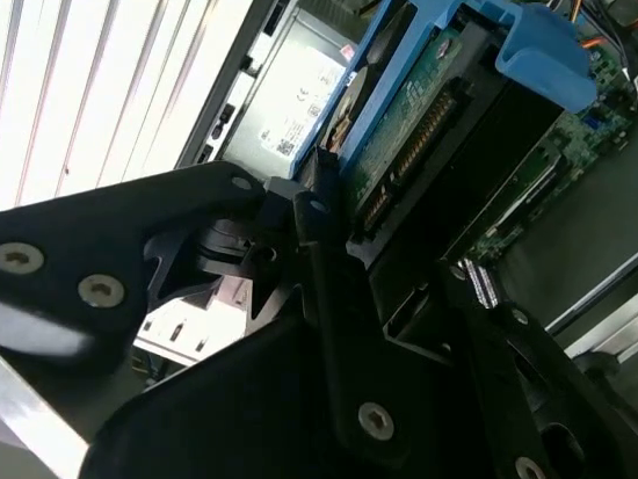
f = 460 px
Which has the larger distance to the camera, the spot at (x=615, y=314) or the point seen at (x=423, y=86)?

the spot at (x=615, y=314)

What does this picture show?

A close-up view past a black robotic gripper reaching into an open computer case with a blue plastic bracket, green circuit boards and a metal box with a label.

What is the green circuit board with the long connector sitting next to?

It is next to the blue plastic bracket.

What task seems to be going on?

The gripper seems to be working on a part held in a blue bracket inside a computer, perhaps to remove or install it.

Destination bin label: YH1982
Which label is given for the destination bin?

The destination bin label is YH1982.

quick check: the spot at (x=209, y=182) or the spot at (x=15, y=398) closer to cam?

the spot at (x=15, y=398)

